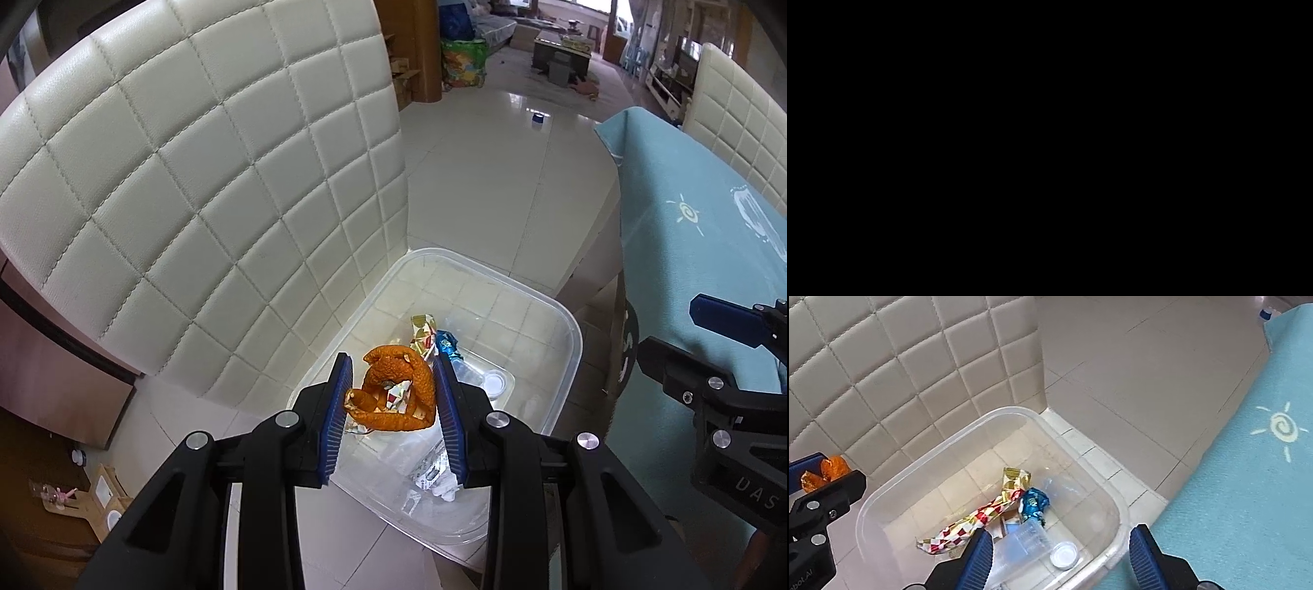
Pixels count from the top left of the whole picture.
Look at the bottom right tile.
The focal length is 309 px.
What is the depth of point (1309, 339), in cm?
21.6
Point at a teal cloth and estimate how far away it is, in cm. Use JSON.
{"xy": [1311, 514], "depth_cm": 13.0}
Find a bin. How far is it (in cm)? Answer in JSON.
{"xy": [1111, 504], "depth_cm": 30.5}
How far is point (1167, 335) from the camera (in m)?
1.389
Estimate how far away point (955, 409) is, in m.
0.426
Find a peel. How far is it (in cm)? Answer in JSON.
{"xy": [826, 472], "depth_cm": 14.6}
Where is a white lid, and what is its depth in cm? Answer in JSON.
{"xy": [1064, 554], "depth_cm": 41.5}
